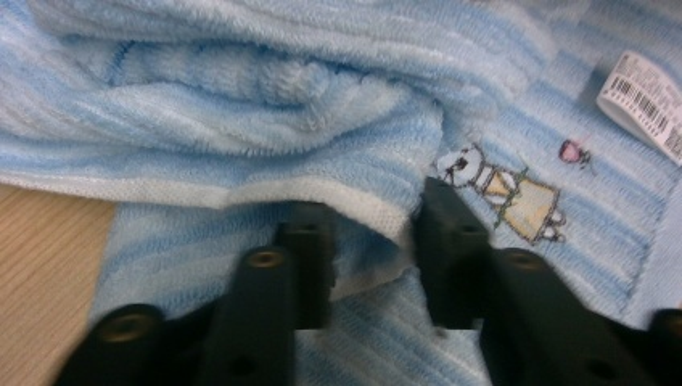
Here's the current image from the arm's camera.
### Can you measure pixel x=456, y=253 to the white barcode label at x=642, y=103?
They're about 11.6 centimeters apart.

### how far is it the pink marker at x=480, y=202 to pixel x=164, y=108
I can't see the pink marker here.

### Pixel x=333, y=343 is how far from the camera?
It's about 10.4 centimeters away.

